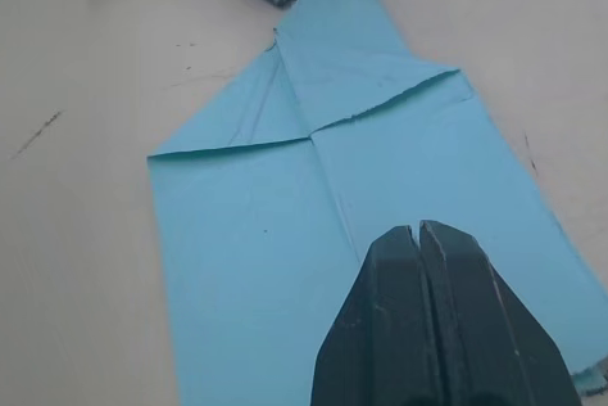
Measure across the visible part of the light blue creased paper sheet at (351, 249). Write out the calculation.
True size ≈ 8.8 cm
Edges: (177, 368), (505, 144)
Apparent size = √((505 − 177)² + (368 − 144)²) = 397 px
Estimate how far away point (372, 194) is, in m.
0.12
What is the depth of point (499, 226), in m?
0.10
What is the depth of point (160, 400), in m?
0.10
